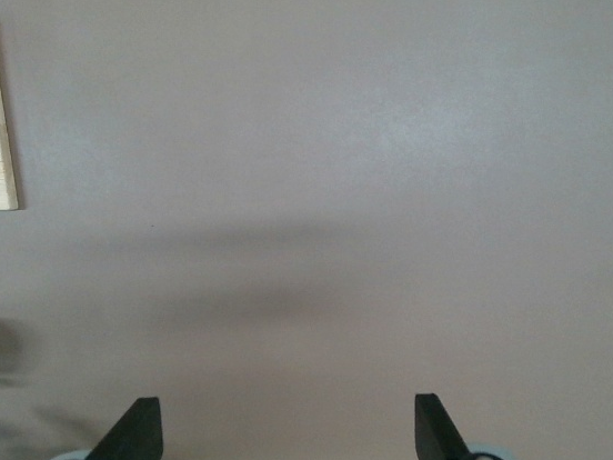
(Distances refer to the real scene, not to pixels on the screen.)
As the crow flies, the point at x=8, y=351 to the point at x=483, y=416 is 27 inches.
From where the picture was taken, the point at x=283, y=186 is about 22 inches away.
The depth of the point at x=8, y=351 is 25 inches.
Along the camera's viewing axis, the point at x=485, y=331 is 22 inches out.
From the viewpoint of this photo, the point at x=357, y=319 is 23 inches away.
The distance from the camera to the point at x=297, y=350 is 23 inches.
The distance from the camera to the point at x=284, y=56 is 21 inches.
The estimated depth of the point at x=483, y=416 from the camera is 23 inches.
